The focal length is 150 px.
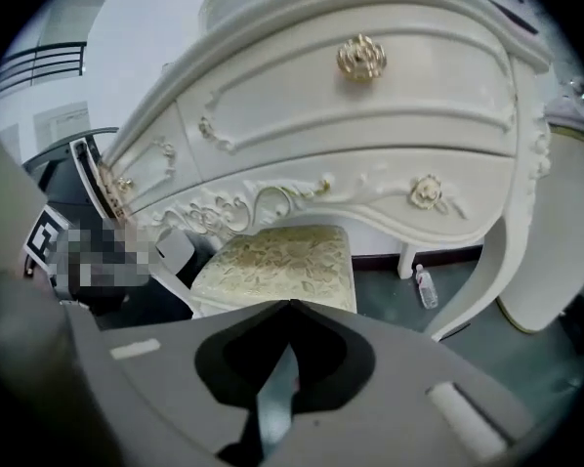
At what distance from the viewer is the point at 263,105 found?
10.8 cm

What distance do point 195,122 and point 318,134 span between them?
0.148 m

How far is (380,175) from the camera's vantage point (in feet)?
0.363

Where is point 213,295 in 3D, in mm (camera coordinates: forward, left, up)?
(275, 163, -129)

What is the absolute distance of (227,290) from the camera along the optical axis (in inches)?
10.63

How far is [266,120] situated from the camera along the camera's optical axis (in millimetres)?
116

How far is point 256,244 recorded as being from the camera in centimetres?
36.3

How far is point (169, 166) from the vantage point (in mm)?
176

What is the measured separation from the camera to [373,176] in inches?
4.45

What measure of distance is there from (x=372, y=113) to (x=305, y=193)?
0.303ft

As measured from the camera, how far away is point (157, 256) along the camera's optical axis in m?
0.429

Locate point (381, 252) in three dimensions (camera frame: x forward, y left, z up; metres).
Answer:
(0.644, -0.427, -0.093)

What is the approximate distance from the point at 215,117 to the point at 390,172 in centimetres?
18.4

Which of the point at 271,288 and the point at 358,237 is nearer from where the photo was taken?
the point at 271,288

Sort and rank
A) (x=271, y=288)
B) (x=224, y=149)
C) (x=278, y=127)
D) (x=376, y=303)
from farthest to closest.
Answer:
(x=376, y=303)
(x=271, y=288)
(x=224, y=149)
(x=278, y=127)

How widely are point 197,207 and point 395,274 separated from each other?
825 mm

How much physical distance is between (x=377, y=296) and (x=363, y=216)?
617mm

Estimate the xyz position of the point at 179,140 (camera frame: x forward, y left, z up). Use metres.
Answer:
(0.150, 0.153, 0.124)

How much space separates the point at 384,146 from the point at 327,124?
5.0 cm

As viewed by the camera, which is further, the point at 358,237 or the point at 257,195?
the point at 358,237

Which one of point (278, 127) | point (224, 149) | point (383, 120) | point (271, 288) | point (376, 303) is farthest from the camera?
point (376, 303)

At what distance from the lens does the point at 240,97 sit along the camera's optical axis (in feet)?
0.352

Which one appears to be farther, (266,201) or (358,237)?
(358,237)
